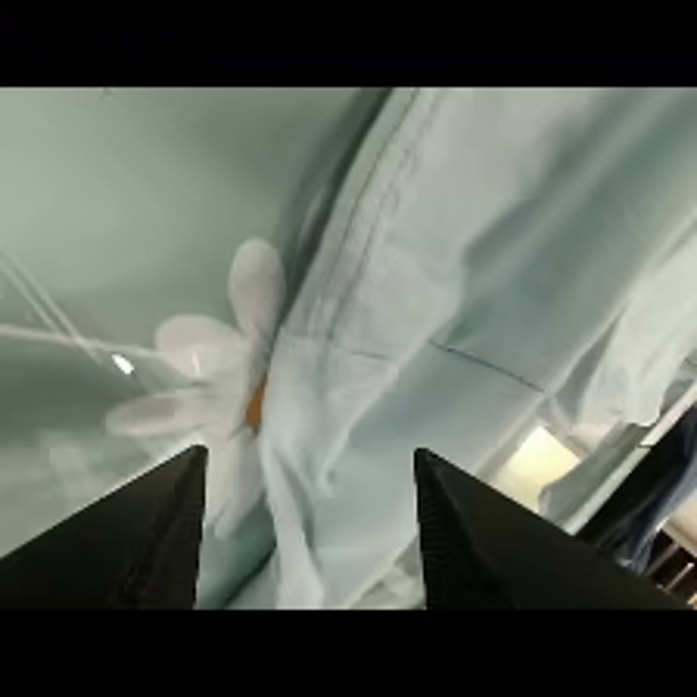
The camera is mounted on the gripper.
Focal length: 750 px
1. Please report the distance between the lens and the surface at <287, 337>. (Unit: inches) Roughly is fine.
7 in
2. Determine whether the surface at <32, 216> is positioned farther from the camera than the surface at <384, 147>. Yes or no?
no
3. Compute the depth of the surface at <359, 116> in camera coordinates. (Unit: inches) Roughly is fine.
6 in
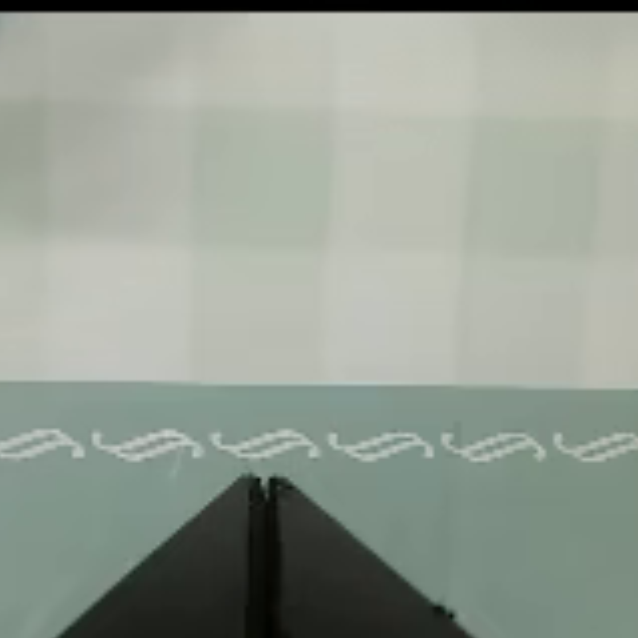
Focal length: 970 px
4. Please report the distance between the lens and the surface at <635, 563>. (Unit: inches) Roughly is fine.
12 in
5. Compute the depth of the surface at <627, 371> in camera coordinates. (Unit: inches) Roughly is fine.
12 in
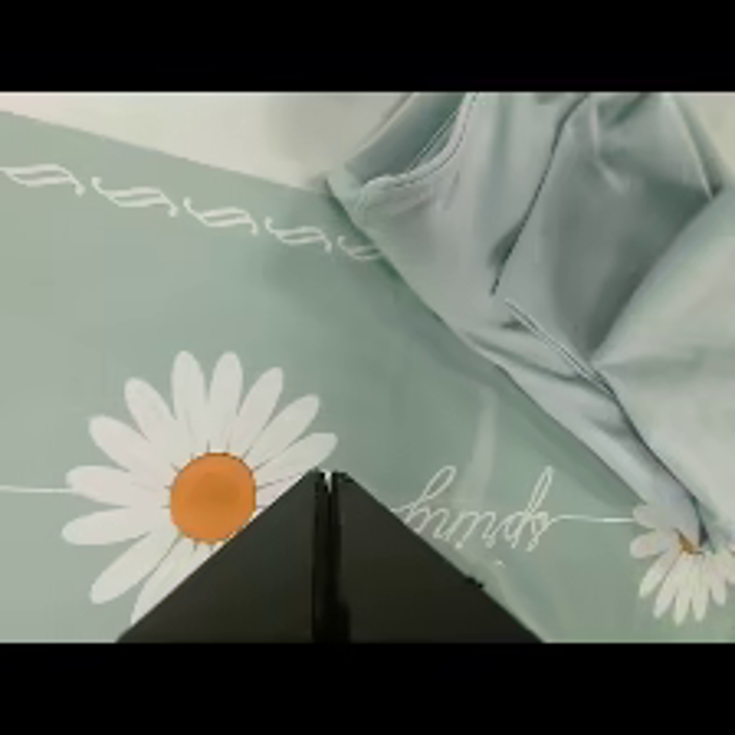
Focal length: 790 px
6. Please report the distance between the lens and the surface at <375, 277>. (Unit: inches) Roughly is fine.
14 in
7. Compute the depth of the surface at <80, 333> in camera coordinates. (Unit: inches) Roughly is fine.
12 in
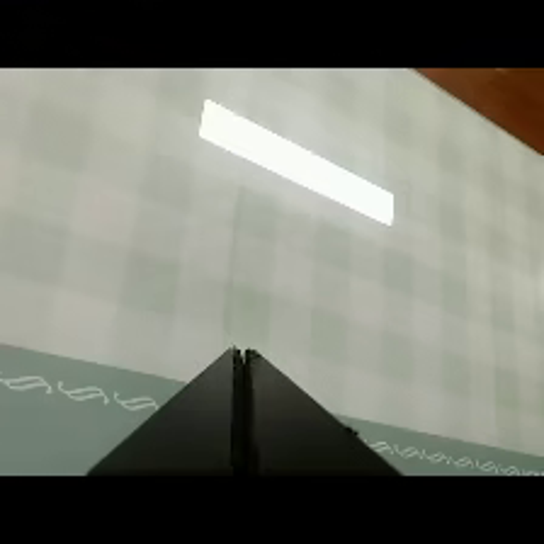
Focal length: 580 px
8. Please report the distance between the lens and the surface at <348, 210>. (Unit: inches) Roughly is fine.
20 in
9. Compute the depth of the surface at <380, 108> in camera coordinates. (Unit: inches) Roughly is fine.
22 in
